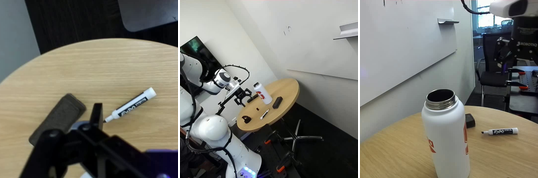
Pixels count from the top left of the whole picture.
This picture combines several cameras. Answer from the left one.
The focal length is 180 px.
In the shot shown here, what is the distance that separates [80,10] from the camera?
3.550 feet

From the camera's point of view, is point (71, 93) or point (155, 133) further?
point (71, 93)

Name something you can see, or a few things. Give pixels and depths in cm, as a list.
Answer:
- uncapped white marker (130, 104): 33.0 cm

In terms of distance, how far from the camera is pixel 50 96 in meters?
0.389

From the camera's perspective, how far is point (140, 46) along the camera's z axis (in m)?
0.328

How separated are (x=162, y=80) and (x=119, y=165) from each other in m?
0.279

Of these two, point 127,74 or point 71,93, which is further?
point 71,93

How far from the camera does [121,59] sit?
341mm

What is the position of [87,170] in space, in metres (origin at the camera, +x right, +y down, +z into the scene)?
(0.000, 0.050, 0.112)

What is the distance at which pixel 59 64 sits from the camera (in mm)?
375

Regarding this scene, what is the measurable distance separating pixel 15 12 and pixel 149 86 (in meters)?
0.908

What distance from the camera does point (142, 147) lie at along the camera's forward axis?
35.2cm

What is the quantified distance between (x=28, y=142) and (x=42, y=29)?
89.3cm

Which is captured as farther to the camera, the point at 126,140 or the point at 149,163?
the point at 126,140

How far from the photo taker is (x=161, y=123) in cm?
33.5

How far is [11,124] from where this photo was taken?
423 mm

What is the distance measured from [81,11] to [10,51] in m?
0.463

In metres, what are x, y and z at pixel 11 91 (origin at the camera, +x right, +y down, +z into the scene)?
(-0.159, 0.004, 0.410)
